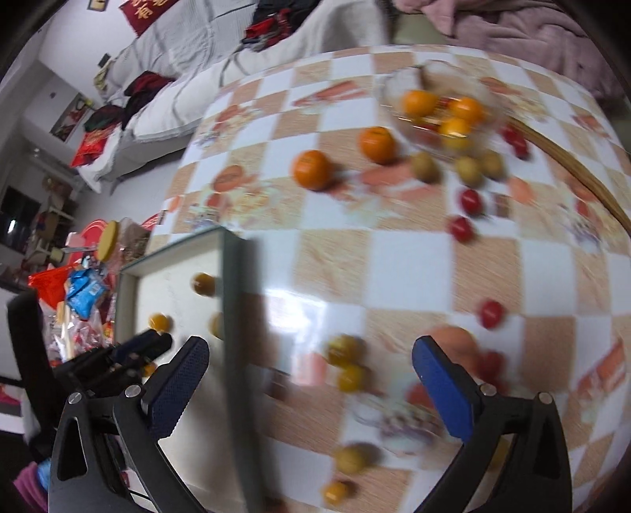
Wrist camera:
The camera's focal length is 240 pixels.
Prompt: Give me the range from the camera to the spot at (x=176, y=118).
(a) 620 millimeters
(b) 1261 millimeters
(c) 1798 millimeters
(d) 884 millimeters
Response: (d)

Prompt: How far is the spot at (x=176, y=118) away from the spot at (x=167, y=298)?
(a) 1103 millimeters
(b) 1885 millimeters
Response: (a)

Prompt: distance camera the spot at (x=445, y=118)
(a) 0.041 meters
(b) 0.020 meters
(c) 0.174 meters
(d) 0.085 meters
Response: (c)

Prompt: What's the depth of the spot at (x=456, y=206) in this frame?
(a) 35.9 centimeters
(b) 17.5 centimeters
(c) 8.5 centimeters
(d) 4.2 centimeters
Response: (b)

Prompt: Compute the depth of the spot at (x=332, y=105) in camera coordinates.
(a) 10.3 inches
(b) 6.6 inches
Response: (a)

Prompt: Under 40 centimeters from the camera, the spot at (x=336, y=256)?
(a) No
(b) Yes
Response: (b)

